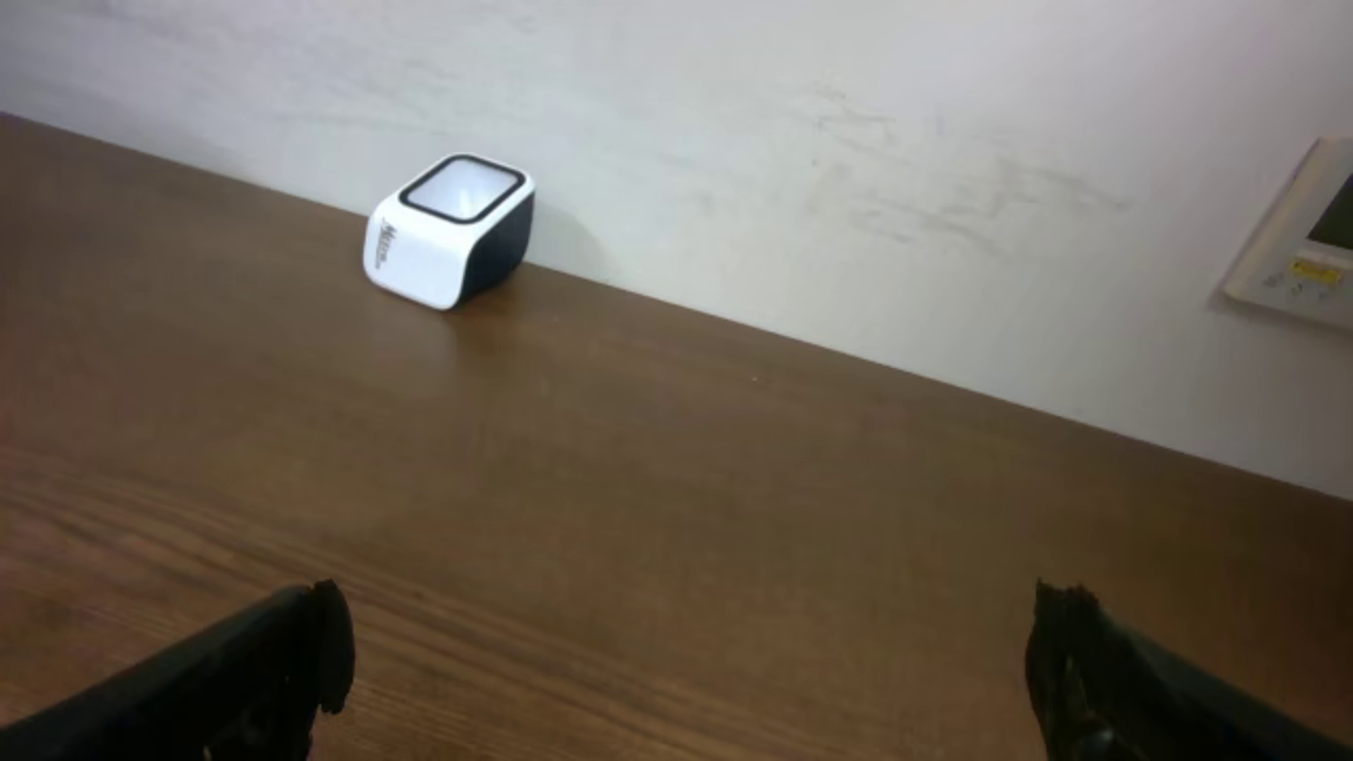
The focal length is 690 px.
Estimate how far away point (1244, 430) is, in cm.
58.7
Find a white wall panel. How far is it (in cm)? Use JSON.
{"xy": [1301, 237], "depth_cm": 50.6}
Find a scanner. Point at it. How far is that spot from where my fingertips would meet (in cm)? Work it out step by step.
Where the fingertips would meet: at (668, 629), depth ≈ 9.5 cm
Scanner: at (449, 229), depth ≈ 50.5 cm
Ahead = object depth - fingertip depth = 50.5 - 9.5 = 41.0 cm
Right of the fingertips ≈ -16.3 cm
Down from the fingertips ≈ -14.4 cm
Total distance = √(ahead² + right² + down²) = √(41.0² + (-16.3)² + (-14.4)²) = 46.4 cm
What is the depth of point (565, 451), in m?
0.410
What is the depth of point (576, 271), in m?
0.641
